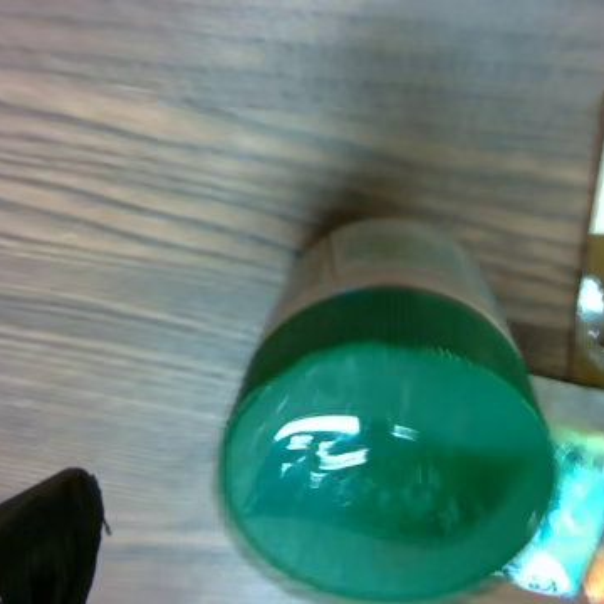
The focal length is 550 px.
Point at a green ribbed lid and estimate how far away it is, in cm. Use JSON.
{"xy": [390, 468], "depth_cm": 10.2}
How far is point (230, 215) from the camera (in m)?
0.170
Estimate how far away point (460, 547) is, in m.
0.110
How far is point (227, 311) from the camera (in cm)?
18.3
